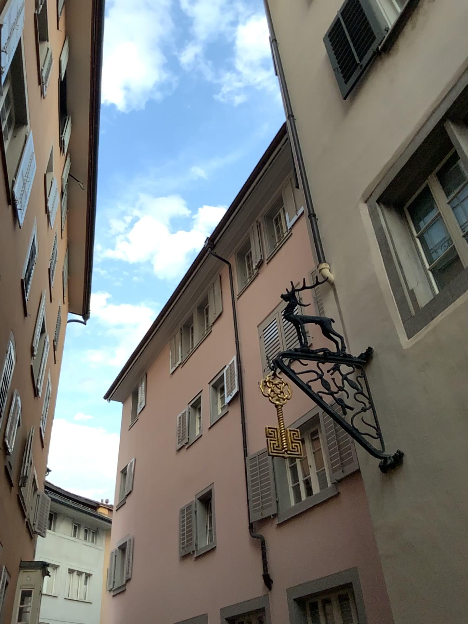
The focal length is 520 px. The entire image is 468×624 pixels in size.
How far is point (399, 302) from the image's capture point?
13.5ft

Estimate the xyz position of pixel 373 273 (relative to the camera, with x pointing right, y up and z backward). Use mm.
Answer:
(1171, 318, -4438)

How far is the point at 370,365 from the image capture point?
14.1 feet

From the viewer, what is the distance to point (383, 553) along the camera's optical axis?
3.85m

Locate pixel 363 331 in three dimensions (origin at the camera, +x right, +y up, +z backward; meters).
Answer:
(1.11, -0.18, -4.54)

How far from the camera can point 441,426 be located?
3.42 m

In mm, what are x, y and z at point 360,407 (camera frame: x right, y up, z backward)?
(1043, -801, -4336)

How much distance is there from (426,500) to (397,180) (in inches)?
101

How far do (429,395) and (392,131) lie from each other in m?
2.35

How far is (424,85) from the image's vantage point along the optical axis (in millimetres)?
4191

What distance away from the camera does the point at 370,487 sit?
13.6 feet

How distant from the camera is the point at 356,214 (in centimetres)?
491

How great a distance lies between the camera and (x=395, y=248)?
4336mm

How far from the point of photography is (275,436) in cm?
374
